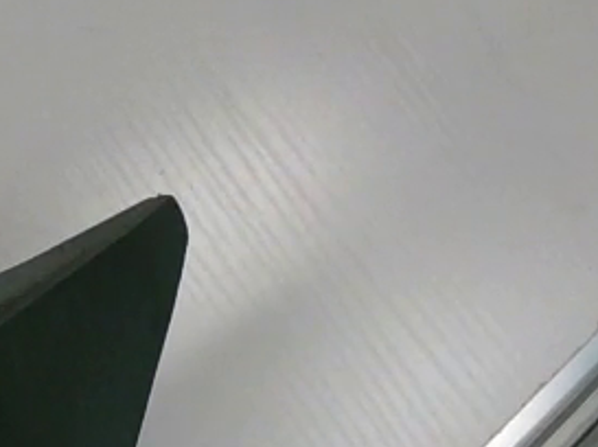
the surface at (209, 367) z-depth	31 centimeters
depth of the surface at (347, 268)	33 centimeters
the surface at (301, 391) ↔ the surface at (338, 305) distance	3 centimeters
depth at the surface at (441, 340)	34 centimeters
depth to the surface at (196, 60)	32 centimeters
point-to-point distance the surface at (209, 367)–the surface at (196, 60)	11 centimeters
